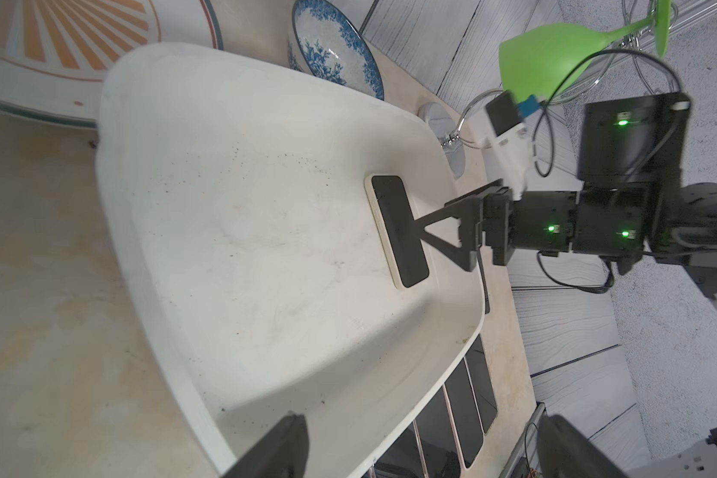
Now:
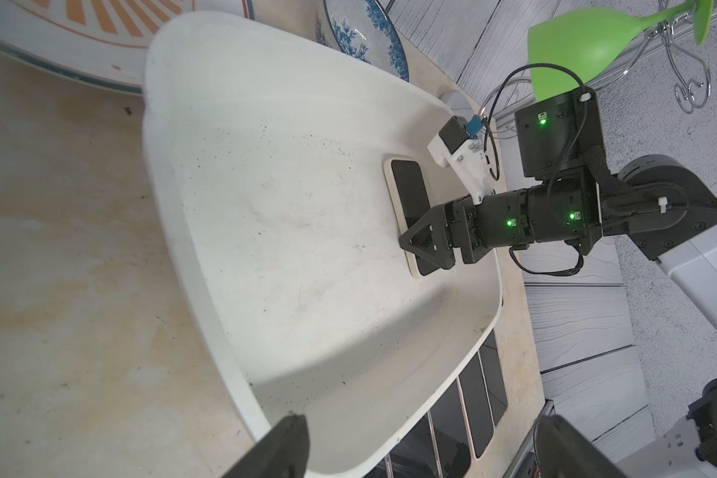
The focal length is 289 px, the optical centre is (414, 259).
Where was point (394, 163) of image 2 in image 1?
[375, 178]
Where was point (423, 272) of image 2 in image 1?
[406, 285]
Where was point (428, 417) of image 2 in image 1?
[413, 428]
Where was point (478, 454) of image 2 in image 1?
[468, 463]
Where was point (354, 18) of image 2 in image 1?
[327, 39]
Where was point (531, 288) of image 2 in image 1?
[518, 292]
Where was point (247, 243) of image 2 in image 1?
[220, 268]
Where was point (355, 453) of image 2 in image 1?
[332, 476]
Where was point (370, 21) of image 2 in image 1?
[343, 41]
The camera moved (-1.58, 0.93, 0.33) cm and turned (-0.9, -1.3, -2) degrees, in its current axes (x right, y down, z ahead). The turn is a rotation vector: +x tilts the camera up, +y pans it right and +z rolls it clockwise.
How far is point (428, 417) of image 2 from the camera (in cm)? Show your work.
Match in image 1: (413, 428)
Lens distortion: small, but non-square pixels can throw off triangulation
Depth ≈ 35.4 cm
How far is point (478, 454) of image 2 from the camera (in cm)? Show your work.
Match in image 1: (468, 463)
Lens distortion: small, but non-square pixels can throw off triangulation
Depth ≈ 42.8 cm
